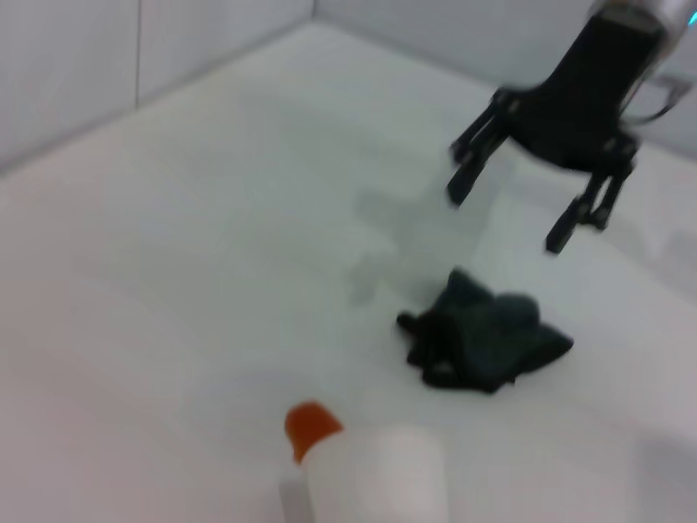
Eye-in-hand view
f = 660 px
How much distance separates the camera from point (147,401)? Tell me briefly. 37.9 cm.
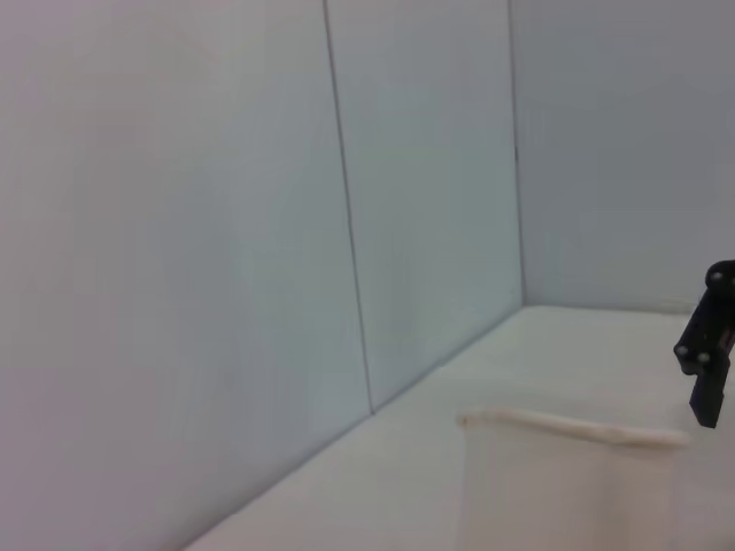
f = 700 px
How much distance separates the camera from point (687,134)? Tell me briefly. 78.3 cm.
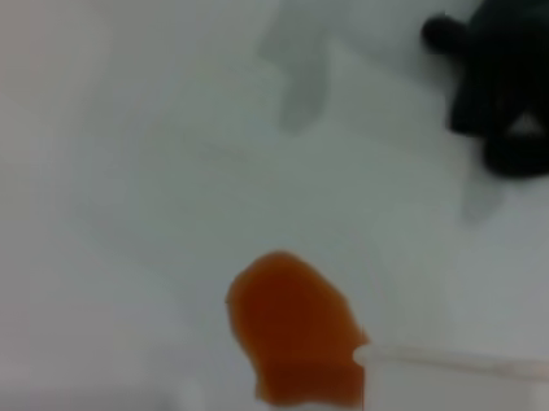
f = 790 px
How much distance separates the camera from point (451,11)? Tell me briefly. 29.4 cm.
